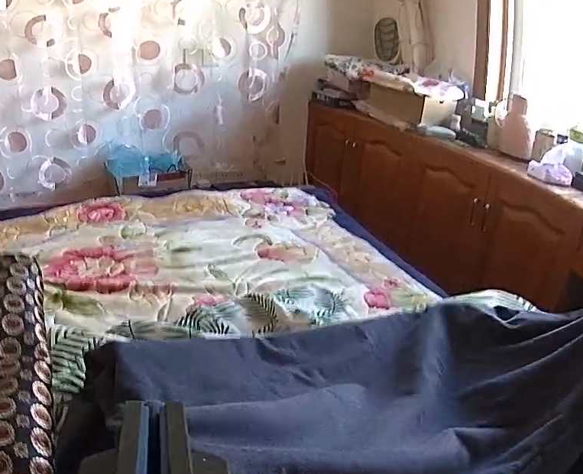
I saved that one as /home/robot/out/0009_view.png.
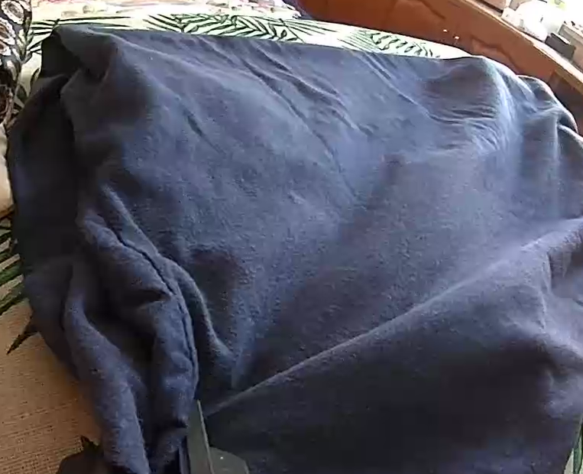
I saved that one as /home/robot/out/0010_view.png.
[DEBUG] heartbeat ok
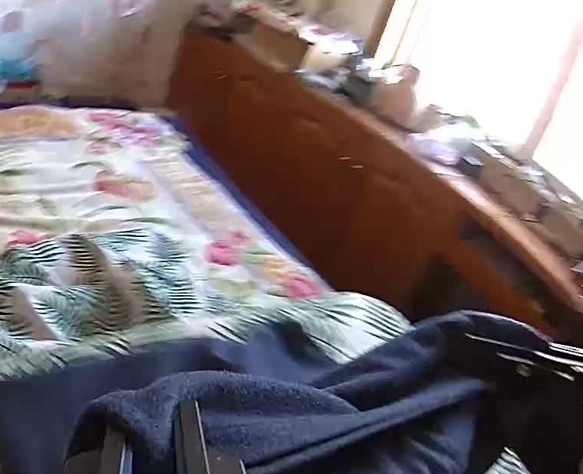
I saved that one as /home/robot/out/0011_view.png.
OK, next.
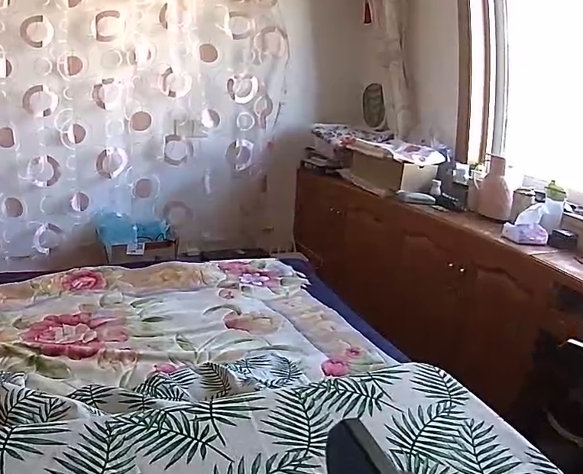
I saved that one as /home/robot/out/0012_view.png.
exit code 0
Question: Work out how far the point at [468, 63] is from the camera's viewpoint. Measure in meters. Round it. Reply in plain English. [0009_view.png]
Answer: The range from the camera to the point at [468, 63] is 1.9 m.

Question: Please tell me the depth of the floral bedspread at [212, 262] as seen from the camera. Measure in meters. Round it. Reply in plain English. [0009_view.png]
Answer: Relative to the camera, the floral bedspread at [212, 262] sits at a depth of 1.1 m.

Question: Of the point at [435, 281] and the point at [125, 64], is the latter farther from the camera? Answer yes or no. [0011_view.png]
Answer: Yes

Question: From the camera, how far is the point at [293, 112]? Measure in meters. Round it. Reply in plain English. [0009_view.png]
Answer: The point at [293, 112] sits 2.3 m from the camera.

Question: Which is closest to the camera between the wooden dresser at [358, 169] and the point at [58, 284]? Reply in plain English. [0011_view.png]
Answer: Checking the wooden dresser at [358, 169] against the point at [58, 284], the one with less depth is the point at [58, 284].

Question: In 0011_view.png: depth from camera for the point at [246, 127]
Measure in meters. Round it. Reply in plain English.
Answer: Looking through the camera, the point at [246, 127] is about 1.8 m away.

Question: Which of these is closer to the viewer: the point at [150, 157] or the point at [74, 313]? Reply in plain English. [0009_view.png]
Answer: Between the point at [150, 157] and the point at [74, 313], the one that comes first in depth is the point at [74, 313].

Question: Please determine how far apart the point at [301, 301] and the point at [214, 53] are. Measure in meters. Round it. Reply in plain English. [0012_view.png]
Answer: Between the point at [301, 301] and the point at [214, 53], the distance is 1.3 m.

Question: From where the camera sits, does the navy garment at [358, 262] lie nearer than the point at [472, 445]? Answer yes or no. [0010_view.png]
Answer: No

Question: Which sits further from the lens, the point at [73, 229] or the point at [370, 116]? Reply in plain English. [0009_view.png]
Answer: Checking the point at [370, 116] against the point at [73, 229], the farther from the camera turns out to be the point at [370, 116].

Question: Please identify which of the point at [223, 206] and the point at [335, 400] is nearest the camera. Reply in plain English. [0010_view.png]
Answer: Of the point at [335, 400] and the point at [223, 206], the one nearer the lens is the point at [335, 400].

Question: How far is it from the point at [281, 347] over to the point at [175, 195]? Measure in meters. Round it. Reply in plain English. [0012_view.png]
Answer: The real-world distance between the point at [281, 347] and the point at [175, 195] is approximately 1.2 m.

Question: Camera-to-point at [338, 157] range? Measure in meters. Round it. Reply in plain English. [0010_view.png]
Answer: Looking through the camera, the point at [338, 157] is about 0.2 m away.

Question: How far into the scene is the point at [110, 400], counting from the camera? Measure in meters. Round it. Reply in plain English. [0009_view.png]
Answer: The point at [110, 400] lies at roughly 0.3 m from the camera.

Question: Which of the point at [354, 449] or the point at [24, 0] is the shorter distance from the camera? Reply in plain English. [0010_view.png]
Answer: Comparing the point at [354, 449] with the point at [24, 0], the nearer to the camera is the point at [354, 449].

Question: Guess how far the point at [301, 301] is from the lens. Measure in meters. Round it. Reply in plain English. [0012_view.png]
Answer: The camera sees the point at [301, 301] at a depth of 1.4 m.

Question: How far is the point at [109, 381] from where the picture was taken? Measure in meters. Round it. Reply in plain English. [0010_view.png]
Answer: Along the camera's viewing axis, the point at [109, 381] is 0.1 m out.

